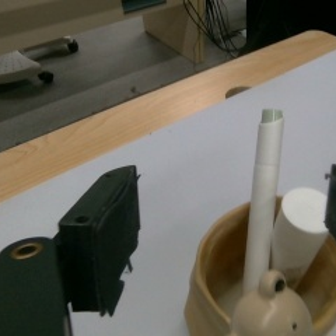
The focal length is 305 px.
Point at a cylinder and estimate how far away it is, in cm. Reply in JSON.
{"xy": [299, 231], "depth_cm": 13.0}
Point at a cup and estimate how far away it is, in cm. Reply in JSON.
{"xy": [269, 279], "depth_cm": 10.3}
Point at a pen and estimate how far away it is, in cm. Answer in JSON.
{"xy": [265, 203], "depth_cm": 15.0}
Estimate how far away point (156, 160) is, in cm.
29.5
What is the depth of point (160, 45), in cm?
184.7
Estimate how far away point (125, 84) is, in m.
1.55
